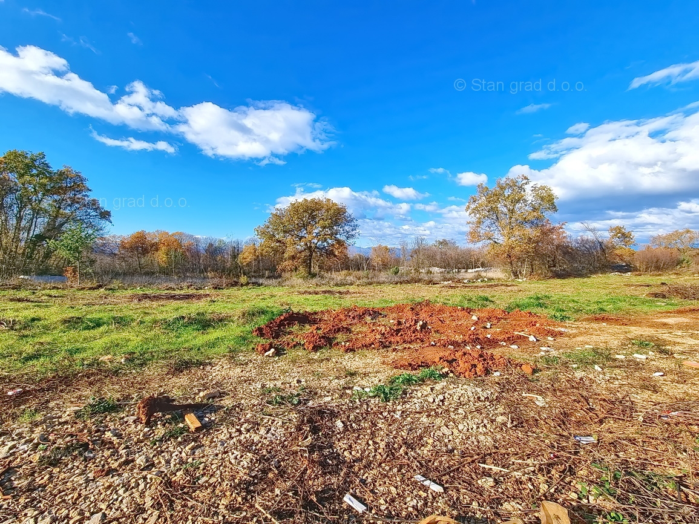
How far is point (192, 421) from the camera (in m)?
3.07
